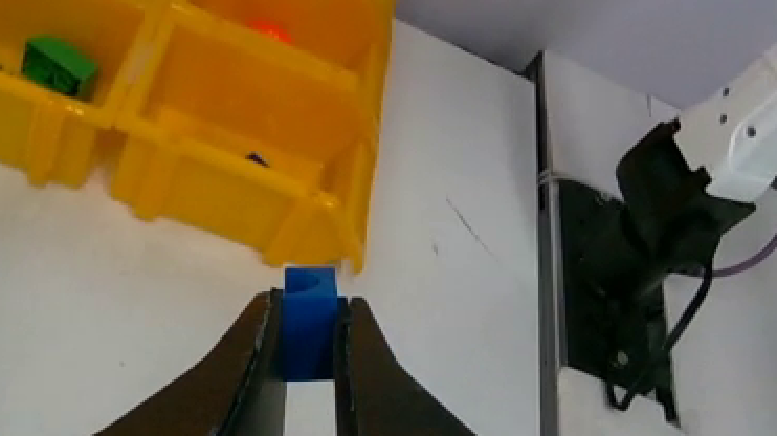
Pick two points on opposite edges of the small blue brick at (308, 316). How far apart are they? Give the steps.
Physical size ≈ 2.0 cm
Edges: (303, 379), (312, 269)
Size in pixels = √((312 - 303)² + (379 - 269)²) = 110 px
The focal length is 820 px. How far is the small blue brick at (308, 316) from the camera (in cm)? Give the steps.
Depth = focal length · physical size / size in pixels = 820 · 2.0 / 110 = 14.9 cm
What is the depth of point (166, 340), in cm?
48.6
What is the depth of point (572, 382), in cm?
58.7
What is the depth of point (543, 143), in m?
0.763
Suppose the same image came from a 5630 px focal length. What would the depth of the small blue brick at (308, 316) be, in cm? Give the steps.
Depth = focal length · physical size / size in pixels = 5630 · 2.0 / 110 = 102.4 cm
